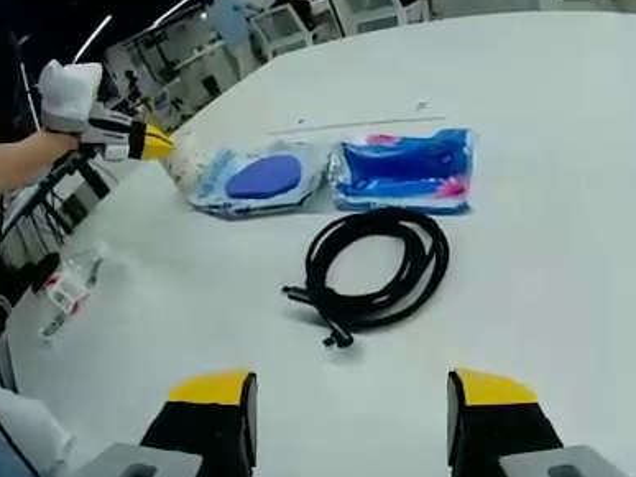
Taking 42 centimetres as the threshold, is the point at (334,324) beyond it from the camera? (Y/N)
N

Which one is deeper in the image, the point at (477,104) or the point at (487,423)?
point at (477,104)

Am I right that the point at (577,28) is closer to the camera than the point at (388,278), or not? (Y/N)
N

